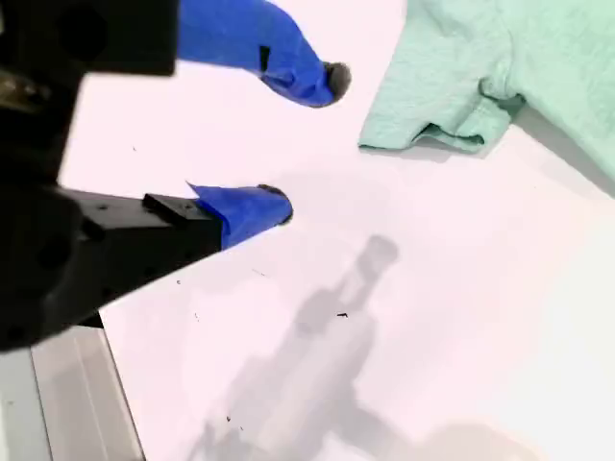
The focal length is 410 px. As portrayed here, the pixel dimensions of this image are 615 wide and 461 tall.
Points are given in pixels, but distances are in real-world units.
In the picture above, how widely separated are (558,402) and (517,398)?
1.2cm

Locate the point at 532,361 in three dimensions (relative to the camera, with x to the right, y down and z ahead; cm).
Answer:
(6.5, 4.9, 13.5)

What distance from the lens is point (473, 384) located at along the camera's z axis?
14.4cm

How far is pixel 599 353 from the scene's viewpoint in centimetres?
12.5

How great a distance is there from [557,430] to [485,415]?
0.068ft

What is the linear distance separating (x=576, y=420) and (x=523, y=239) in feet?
0.201

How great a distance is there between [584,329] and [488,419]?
4.5 centimetres

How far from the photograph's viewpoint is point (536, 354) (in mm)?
135

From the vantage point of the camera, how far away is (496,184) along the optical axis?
156 millimetres

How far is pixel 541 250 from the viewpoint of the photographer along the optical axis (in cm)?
14.1

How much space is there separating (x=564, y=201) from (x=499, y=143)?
0.112ft

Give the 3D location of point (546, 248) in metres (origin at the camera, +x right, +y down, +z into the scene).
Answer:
(0.073, 0.010, 0.140)

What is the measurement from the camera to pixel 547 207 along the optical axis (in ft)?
0.472

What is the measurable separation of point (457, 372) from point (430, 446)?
0.099ft

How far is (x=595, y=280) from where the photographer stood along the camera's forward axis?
13.0cm

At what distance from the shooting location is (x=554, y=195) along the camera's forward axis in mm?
144

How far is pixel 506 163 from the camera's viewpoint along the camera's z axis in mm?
156

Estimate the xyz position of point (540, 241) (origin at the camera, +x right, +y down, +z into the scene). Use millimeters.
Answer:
(72, 7, 142)
